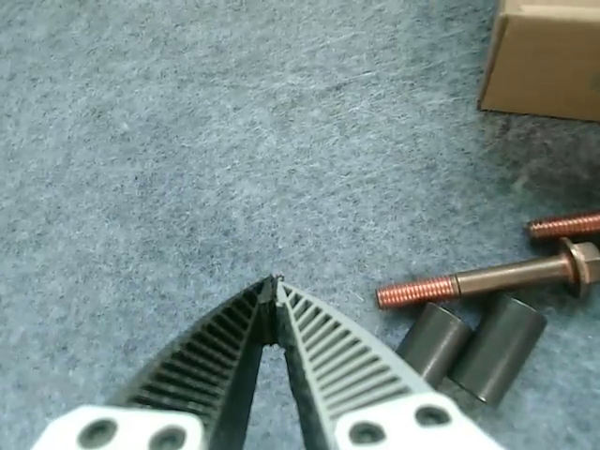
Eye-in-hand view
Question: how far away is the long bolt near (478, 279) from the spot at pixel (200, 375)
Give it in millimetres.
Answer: 99 millimetres

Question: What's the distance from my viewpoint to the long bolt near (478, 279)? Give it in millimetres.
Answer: 145 millimetres

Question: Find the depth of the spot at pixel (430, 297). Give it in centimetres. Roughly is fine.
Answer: 15 centimetres

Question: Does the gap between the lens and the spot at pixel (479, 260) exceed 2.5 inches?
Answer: yes

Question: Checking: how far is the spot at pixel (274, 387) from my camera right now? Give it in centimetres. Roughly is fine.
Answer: 16 centimetres

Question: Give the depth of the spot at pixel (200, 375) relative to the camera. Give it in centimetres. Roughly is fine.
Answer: 9 centimetres

